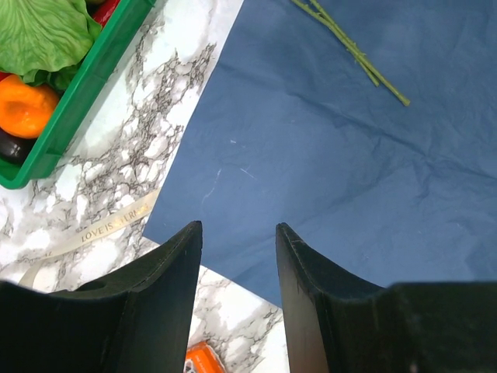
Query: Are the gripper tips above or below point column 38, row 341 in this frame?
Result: Above.
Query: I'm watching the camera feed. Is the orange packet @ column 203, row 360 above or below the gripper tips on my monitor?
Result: Below.
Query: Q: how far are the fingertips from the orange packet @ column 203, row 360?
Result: 34.1cm.
